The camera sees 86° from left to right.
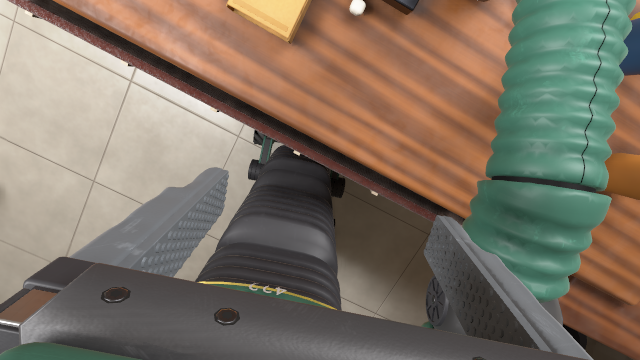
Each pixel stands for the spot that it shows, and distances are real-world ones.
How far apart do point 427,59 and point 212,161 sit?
4.169 ft

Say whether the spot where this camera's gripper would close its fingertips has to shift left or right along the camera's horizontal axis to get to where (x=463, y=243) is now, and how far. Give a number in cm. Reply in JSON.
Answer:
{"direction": "right", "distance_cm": 5.9}

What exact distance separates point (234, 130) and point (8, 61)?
106.7cm

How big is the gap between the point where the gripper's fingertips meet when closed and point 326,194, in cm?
90.9

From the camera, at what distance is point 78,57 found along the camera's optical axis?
5.206 feet

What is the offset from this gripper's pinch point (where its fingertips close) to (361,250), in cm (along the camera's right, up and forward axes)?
(21.7, -35.9, 166.5)

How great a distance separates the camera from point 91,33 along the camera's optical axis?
2.518ft

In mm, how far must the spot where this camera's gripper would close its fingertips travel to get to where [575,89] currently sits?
168

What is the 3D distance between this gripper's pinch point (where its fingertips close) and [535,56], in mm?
173

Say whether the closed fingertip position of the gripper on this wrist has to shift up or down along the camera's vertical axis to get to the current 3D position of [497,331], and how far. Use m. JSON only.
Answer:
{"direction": "down", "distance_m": 0.031}

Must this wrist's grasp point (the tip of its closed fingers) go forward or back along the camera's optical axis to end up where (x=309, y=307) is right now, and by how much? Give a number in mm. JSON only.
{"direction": "back", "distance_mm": 113}

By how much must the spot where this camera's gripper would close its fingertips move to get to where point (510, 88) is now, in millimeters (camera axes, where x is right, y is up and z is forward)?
(127, 81, 55)

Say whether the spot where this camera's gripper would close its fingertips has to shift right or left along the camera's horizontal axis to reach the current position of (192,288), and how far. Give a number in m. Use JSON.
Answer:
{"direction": "left", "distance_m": 0.031}

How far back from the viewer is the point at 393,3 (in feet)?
2.15

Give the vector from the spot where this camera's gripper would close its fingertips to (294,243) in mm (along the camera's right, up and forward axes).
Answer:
(-66, -134, 644)

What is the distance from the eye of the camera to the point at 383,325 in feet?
0.24

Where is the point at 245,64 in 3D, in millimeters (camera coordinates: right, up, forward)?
(-153, 237, 710)

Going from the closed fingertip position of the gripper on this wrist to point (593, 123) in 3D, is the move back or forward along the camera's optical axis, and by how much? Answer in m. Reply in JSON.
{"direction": "forward", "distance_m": 0.024}

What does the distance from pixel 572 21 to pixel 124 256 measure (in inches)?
10.63

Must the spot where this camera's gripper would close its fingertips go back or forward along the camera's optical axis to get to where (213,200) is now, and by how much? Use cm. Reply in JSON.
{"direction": "back", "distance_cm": 2.6}
